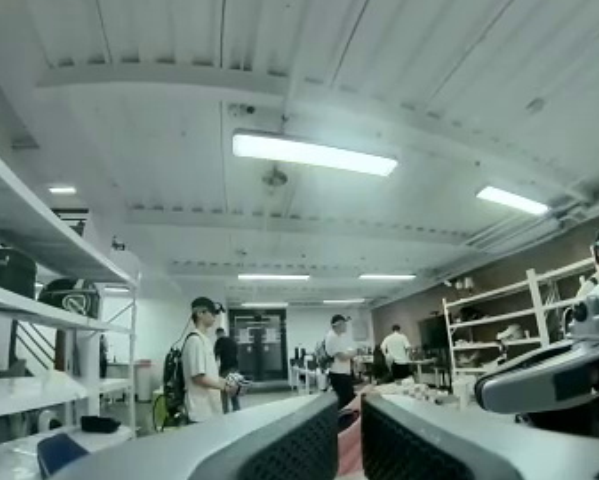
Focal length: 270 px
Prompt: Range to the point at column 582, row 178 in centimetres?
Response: Close to 228 centimetres.

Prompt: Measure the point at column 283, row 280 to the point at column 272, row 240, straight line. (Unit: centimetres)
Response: Best guess: 115 centimetres.

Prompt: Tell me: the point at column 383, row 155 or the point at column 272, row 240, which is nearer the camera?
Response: The closer one is the point at column 383, row 155.

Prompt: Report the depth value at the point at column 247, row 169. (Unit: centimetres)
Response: The camera is 263 centimetres from the point at column 247, row 169.

